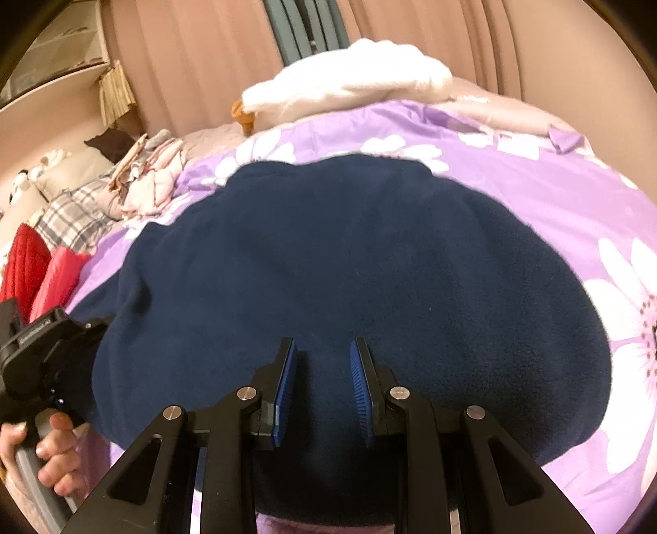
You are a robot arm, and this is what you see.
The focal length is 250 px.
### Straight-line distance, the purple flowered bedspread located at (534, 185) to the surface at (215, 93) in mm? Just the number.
1495

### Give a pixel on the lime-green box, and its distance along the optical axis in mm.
not in frame

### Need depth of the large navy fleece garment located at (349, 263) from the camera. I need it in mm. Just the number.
142

